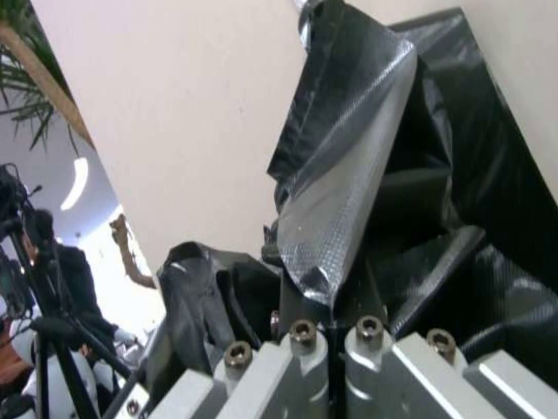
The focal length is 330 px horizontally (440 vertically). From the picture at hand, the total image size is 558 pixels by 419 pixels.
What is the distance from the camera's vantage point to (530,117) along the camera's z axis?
1.175 feet

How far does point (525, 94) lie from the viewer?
35.6cm

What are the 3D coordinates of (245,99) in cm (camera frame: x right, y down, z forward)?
(-5.5, -13.4, 54.4)

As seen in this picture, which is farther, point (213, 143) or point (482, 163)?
point (213, 143)

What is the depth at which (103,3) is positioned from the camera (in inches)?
26.53

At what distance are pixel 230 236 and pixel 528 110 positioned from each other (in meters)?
0.473

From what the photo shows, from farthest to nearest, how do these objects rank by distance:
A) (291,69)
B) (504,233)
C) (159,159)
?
(159,159) > (291,69) > (504,233)

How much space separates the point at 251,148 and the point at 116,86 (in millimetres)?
347

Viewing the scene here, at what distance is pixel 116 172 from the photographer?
766 millimetres

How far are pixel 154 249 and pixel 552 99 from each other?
2.378ft

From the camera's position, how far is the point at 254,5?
0.500 metres

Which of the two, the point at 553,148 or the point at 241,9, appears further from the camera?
the point at 241,9

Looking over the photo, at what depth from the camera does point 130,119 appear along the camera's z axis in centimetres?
70.5

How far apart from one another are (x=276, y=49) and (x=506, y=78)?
0.302 meters

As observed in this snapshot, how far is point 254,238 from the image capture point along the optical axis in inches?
23.50

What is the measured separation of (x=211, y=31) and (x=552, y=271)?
0.523 meters

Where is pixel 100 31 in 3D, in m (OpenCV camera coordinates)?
(-0.365, -0.272, 0.697)

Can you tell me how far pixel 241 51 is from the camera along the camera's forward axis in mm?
529

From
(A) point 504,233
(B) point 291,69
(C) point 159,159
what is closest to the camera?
(A) point 504,233

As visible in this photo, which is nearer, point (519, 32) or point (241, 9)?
point (519, 32)

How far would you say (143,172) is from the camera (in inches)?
28.13

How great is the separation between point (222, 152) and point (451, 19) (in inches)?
15.15

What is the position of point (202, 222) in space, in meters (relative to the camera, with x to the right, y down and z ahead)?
(-0.150, 0.020, 0.657)
